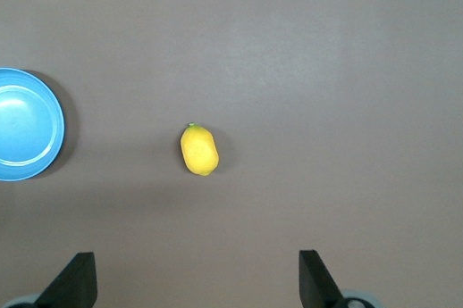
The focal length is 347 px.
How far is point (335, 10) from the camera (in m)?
0.610
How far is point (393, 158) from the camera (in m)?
0.637
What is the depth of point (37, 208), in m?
0.636
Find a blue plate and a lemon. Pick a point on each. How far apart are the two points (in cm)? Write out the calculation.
Blue plate: pixel (6, 124), depth: about 61.1 cm
Lemon: pixel (199, 150), depth: about 56.7 cm
Offset in the image plane: about 34.9 cm
Depth offset = 61.1 - 56.7 = 4.4 cm
Total distance = sqrt(offset in the image plane^2 + depth offset^2) = sqrt(34.9^2 + 4.4^2) = 35.2 cm
